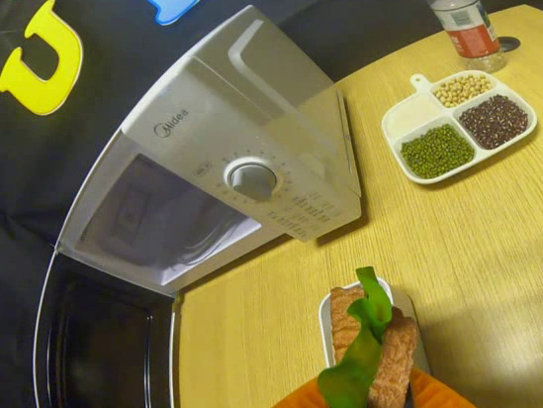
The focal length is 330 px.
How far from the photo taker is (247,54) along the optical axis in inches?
10.69

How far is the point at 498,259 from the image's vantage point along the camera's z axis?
188 millimetres

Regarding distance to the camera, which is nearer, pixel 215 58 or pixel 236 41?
pixel 215 58

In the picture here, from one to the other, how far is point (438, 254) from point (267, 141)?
0.175 meters

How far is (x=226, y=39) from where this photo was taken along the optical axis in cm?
26.0

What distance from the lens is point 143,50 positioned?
52.0cm

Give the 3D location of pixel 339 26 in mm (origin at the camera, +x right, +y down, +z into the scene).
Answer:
(91, -364, 475)

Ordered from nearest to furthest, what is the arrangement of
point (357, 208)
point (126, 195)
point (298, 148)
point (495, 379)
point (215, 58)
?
point (495, 379), point (215, 58), point (298, 148), point (357, 208), point (126, 195)

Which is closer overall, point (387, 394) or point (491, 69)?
point (387, 394)

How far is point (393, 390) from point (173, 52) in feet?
2.139

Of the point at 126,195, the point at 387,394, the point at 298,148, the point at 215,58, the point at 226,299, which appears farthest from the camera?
the point at 226,299

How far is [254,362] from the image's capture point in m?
0.333

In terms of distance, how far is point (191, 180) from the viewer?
27.1 cm

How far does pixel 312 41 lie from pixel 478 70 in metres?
0.307

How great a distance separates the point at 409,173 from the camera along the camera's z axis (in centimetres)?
28.5

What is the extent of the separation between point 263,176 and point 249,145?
33mm

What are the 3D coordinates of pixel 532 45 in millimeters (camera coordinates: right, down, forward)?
(317, -267, 264)

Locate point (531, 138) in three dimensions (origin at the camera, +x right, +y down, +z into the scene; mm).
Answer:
(231, -80, 213)

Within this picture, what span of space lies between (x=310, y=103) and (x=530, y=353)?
339mm

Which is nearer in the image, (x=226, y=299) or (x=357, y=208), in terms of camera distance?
(x=357, y=208)

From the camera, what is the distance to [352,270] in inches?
11.58

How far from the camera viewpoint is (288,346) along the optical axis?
306 mm

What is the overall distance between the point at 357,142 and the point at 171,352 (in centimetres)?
47.4
